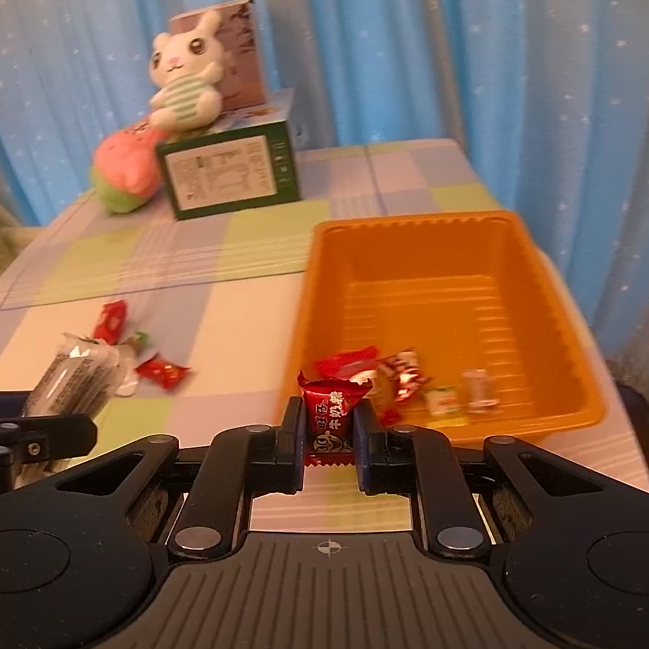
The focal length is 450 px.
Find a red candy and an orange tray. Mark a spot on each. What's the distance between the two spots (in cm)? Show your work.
Red candy: pixel (328, 399), depth ≈ 14.3 cm
Orange tray: pixel (460, 289), depth ≈ 46.1 cm
Offset in the image plane ≈ 14.7 cm
Depth offset = 46.1 - 14.3 = 31.8 cm
Distance = sqrt(offset in the image plane^2 + depth offset^2) = sqrt(14.7^2 + 31.8^2) = 35.0 cm
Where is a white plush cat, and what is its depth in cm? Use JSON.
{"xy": [185, 62], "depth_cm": 57.3}
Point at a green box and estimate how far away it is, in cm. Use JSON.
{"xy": [234, 164], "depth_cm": 62.8}
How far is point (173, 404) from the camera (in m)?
0.392
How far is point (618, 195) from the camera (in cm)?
83.0
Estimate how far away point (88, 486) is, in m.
0.070
